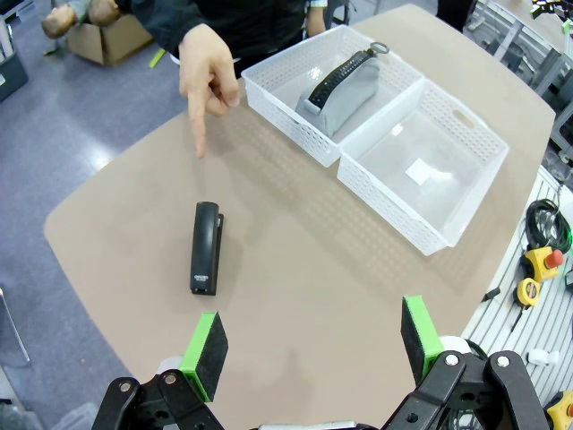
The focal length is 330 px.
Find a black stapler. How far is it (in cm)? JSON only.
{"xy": [204, 248], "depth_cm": 39.7}
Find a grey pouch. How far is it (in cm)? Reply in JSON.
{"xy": [346, 83], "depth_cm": 52.3}
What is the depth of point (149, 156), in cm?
50.2
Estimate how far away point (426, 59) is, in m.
0.711
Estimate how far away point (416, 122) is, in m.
0.596
